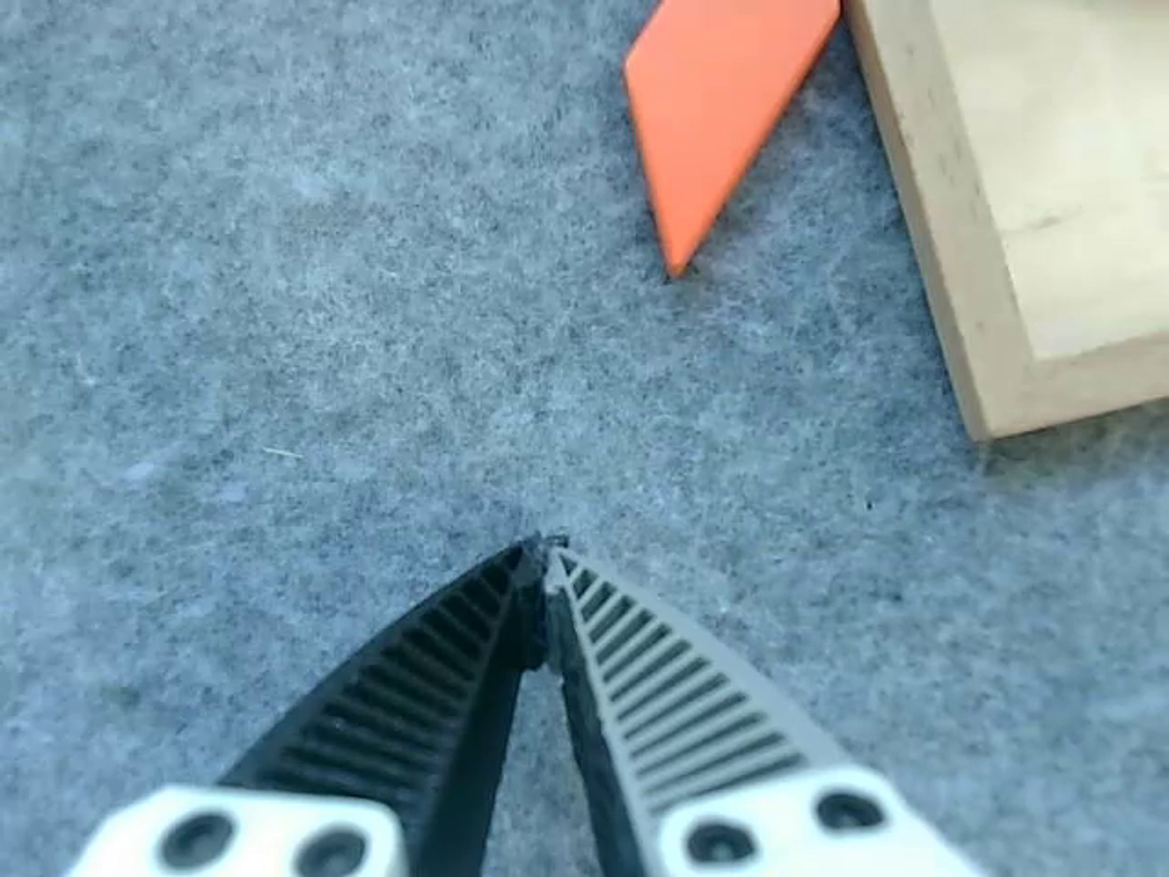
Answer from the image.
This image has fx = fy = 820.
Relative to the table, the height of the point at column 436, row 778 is five centimetres.
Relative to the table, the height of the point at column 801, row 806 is six centimetres.
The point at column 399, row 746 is five centimetres above the table.
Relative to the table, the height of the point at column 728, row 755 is five centimetres.
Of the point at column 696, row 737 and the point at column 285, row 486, the point at column 285, row 486 is lower.
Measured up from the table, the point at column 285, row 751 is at five centimetres.
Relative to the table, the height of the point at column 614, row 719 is four centimetres.
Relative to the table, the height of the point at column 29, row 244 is zero centimetres.
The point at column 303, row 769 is five centimetres above the table.
